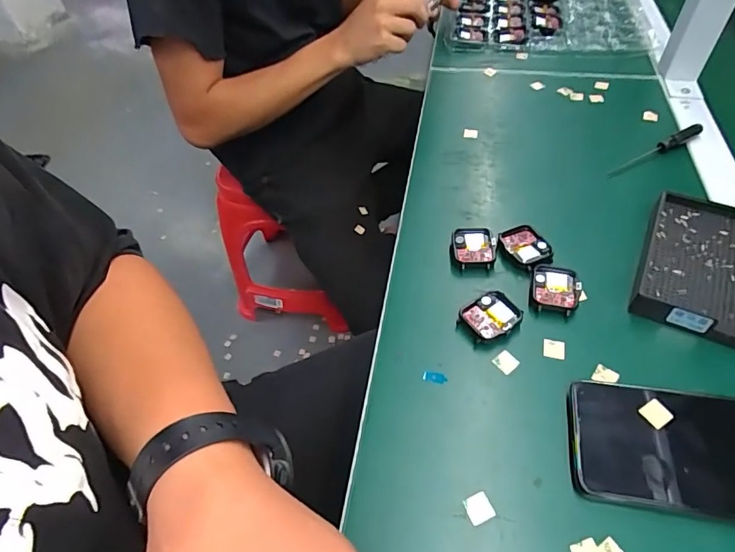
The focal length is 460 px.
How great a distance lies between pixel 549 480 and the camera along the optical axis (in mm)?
291

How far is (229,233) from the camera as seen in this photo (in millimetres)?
1062

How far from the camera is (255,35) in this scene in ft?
2.338

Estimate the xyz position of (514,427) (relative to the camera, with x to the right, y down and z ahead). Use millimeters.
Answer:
(101, 103, 313)

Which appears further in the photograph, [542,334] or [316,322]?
[316,322]

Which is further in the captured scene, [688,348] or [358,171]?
[358,171]

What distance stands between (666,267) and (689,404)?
0.403 ft

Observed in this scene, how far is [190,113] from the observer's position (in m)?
0.689

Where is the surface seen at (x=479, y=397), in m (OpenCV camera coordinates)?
(0.081, 0.088, 0.332)

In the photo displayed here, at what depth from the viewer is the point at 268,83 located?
26.59 inches

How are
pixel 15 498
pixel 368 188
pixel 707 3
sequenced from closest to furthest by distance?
1. pixel 15 498
2. pixel 707 3
3. pixel 368 188

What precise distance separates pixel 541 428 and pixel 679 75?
518 mm

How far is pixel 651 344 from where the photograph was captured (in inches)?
13.91

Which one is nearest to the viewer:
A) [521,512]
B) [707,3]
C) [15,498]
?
[15,498]

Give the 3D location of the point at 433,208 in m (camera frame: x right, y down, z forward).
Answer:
(0.067, -0.068, 0.467)

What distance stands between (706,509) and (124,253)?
419mm

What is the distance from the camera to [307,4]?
847mm

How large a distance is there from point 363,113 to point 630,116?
540 millimetres

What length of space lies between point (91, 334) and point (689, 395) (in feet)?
1.278

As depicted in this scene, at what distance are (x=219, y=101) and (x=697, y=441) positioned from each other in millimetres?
680

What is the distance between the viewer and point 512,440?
0.308m

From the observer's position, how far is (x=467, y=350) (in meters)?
0.361

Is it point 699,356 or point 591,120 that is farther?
point 591,120
